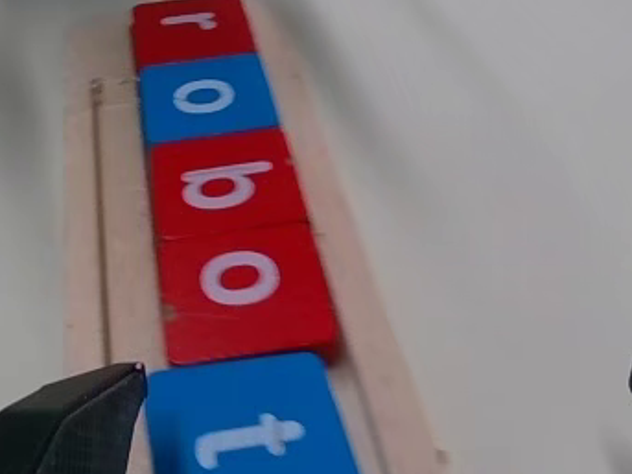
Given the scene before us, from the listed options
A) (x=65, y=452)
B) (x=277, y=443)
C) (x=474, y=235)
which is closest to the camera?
(x=65, y=452)

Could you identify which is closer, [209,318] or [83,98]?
[209,318]

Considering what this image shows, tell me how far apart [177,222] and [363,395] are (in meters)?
0.049

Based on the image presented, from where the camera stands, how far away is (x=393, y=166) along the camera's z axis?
0.565 ft

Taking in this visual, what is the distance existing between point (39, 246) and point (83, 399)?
82mm

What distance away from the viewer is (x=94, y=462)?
0.261 ft

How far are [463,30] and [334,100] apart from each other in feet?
0.163

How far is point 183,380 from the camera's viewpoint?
11.5cm

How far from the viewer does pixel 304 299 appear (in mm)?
127

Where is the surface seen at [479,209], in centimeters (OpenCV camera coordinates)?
(3.6, -0.6, 16.2)

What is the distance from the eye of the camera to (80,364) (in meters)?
0.129

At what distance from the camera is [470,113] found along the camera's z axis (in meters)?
0.186

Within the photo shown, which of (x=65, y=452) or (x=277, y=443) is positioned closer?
(x=65, y=452)

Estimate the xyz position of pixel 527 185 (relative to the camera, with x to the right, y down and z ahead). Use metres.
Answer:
(0.048, -0.011, 0.168)

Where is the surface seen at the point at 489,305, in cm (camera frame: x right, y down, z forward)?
(3.4, 1.4, 14.4)

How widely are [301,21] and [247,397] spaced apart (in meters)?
0.130

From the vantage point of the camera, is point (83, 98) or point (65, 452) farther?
point (83, 98)

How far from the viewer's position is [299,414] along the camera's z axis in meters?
0.111

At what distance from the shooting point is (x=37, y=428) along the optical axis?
0.234ft

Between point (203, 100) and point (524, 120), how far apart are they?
0.258 feet

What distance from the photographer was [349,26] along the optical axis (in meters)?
0.211

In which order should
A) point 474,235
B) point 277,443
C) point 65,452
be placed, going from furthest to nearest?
point 474,235, point 277,443, point 65,452
